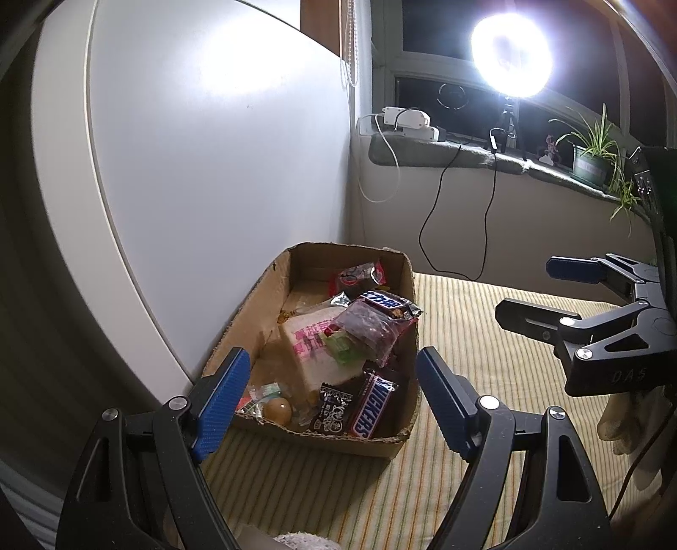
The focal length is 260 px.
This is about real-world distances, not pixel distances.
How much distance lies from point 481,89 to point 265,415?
1502 mm

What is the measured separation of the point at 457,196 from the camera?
579 millimetres

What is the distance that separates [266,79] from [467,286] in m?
0.404

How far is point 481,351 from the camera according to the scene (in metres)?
0.273

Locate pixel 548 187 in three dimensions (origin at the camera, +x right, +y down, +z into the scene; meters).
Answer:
(0.569, -0.248, 0.480)

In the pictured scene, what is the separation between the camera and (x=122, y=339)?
12.1cm

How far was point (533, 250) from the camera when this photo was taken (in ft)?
1.919

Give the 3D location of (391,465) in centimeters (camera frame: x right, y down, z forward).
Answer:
(4.9, 15.6, 17.6)

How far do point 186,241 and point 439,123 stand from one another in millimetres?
1878

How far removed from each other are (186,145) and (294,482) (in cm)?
27.6

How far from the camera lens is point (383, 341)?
0.208 meters

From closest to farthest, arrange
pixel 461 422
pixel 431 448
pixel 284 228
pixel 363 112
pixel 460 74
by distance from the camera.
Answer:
pixel 461 422, pixel 431 448, pixel 284 228, pixel 363 112, pixel 460 74

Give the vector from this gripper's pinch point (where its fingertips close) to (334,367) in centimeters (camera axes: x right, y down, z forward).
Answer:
(0.1, 4.0, 8.8)

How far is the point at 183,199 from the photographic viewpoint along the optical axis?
167 millimetres

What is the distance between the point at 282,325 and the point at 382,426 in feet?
0.468

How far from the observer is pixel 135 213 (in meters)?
0.126

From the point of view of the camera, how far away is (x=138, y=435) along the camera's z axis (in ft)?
0.175

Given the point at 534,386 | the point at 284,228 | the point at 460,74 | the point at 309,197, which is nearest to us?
the point at 534,386

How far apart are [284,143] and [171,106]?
0.624 feet

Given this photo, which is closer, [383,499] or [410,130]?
[383,499]

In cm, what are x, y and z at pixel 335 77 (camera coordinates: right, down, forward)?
(0.6, -41.8, 41.5)

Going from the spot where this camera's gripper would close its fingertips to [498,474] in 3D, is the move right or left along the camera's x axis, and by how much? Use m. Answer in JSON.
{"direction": "right", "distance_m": 0.040}

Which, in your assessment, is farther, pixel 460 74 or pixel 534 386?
pixel 460 74

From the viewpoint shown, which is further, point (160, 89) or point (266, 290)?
point (266, 290)

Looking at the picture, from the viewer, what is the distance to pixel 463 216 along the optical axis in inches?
23.63

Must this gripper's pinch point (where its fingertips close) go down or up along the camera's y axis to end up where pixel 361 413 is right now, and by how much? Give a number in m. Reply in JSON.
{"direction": "down", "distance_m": 0.070}

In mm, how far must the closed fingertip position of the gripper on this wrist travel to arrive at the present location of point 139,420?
97
